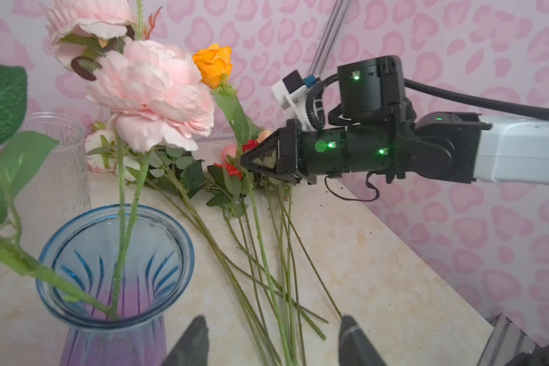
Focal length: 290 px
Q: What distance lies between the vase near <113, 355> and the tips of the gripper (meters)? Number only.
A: 0.203
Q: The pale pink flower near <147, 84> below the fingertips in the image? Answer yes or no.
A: No
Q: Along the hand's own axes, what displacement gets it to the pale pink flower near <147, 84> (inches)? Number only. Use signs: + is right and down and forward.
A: -2.7, -2.2, 4.1
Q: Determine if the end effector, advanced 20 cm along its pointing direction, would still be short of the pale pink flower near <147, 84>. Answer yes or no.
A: No
